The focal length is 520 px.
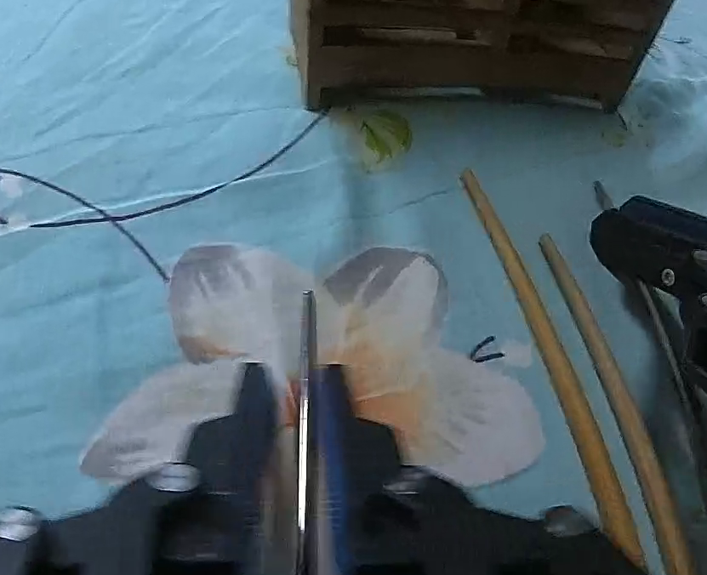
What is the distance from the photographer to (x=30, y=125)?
0.158 m

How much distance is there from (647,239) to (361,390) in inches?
3.72

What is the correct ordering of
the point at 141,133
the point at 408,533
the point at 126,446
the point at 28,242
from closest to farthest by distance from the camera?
the point at 408,533 < the point at 126,446 < the point at 28,242 < the point at 141,133

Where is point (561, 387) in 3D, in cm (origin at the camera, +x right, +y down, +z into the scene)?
(5.9, 2.8, 13.8)

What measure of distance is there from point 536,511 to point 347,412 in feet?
0.196

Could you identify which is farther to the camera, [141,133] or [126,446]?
[141,133]

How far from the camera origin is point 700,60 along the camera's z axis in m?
0.246

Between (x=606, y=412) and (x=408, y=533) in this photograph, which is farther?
(x=606, y=412)

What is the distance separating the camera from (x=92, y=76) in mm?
173

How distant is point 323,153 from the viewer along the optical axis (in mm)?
167

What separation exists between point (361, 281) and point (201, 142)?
0.071 meters

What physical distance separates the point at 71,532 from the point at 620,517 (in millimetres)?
130

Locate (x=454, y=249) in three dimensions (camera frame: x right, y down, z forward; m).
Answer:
(0.031, -0.011, 0.156)

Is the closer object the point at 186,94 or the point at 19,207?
the point at 19,207

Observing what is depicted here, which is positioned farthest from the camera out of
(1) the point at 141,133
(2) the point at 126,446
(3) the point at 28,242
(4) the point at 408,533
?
(1) the point at 141,133

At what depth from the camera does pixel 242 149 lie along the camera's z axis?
0.538 ft

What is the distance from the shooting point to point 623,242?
149 millimetres

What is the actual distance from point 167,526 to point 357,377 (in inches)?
2.74

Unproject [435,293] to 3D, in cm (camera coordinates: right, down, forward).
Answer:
(2.3, 0.2, 14.8)

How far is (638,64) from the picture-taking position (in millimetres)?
184

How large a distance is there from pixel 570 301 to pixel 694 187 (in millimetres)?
99

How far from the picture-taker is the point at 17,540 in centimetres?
5.9

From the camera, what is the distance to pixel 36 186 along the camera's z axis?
0.480 ft
